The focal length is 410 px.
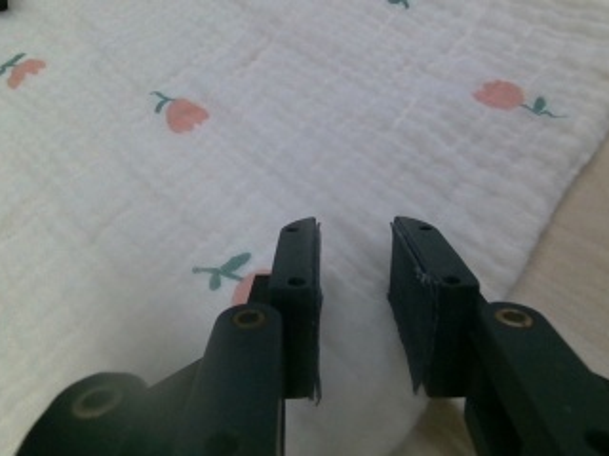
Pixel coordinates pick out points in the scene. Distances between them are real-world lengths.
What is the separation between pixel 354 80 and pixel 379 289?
8.4 cm

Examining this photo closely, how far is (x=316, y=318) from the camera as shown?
78 millimetres

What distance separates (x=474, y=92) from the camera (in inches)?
5.36

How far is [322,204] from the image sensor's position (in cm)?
11.3

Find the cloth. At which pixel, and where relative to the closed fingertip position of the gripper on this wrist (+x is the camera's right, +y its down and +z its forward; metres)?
[250, 143], offset (-0.030, -0.036, 0.022)

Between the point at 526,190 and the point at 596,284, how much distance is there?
31 mm

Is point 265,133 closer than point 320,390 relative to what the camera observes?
No

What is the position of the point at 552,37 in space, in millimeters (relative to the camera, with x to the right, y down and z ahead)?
(87, -67, 140)

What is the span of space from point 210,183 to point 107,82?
3.07 inches

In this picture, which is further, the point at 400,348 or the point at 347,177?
the point at 347,177

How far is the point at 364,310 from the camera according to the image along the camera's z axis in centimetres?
9.4

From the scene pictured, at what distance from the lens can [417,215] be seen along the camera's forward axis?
111 millimetres

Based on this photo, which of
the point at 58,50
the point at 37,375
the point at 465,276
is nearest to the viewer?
the point at 465,276

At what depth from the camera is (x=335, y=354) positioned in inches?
3.58

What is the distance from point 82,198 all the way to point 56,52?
8.9 centimetres

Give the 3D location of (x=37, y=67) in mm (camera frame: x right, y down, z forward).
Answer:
(-113, -68, 178)

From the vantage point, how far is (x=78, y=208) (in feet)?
0.434

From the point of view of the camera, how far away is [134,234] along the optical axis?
121 millimetres
